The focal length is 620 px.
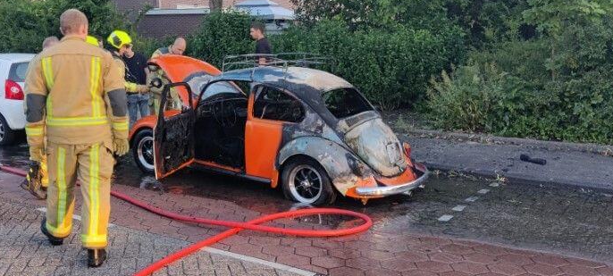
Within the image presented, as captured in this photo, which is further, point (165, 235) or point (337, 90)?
point (337, 90)

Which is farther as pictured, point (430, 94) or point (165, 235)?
point (430, 94)

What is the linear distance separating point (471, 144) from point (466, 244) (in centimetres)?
445

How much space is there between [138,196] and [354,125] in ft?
8.40

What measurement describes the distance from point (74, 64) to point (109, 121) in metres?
0.51

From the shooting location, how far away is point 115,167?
846 cm

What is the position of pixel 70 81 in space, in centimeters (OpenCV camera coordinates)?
(-172, -41, 444)

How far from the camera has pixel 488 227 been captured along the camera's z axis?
605cm

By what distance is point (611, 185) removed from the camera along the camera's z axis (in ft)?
25.2

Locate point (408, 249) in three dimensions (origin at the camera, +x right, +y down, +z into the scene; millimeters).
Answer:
(870, 954, 5354)

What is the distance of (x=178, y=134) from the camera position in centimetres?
704

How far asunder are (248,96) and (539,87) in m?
5.49

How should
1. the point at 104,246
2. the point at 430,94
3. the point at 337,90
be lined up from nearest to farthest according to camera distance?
the point at 104,246 < the point at 337,90 < the point at 430,94

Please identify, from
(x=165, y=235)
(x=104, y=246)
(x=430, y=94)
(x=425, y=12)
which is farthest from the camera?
(x=425, y=12)

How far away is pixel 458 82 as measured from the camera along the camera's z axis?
1070cm

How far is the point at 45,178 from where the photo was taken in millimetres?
6468

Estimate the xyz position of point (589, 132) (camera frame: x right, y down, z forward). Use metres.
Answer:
(4.23, -0.08, 9.57)

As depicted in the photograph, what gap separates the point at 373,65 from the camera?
1167cm

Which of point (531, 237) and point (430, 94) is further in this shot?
point (430, 94)

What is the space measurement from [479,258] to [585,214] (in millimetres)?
2062

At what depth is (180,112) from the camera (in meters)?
7.58

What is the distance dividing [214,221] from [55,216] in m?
1.46

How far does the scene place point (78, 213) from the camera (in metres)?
6.03
